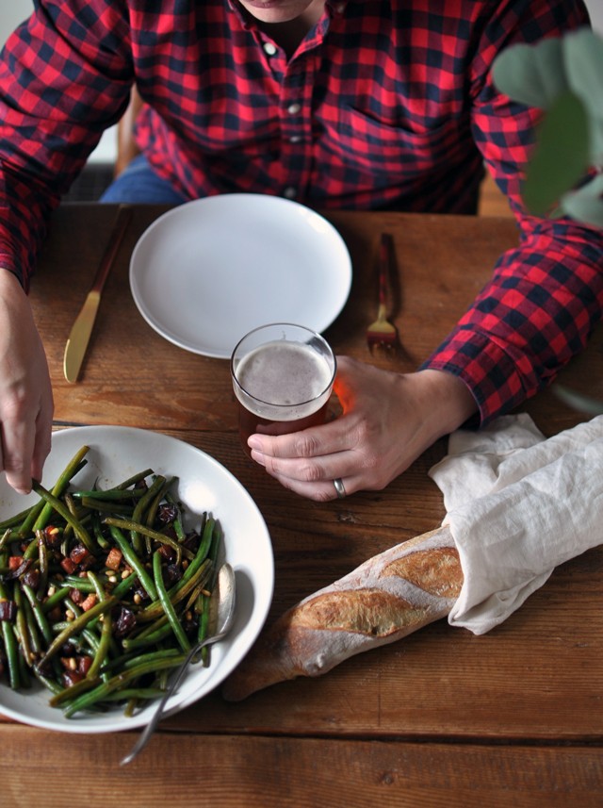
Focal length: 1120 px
Along its longest axis, the green bean @ (120, 682) measures 11.6 cm.
Measured point to point, the baguette @ (356, 614) and the serving spoon @ (179, 675) are 17.2 cm apart.
From one end to the other, the knife @ (93, 300) is roughly 21.1 cm.
The real-world width of the green bean @ (120, 682) is close to 1.0 cm.
The estimated width of the white dinner plate @ (237, 271) is 26.7 cm.
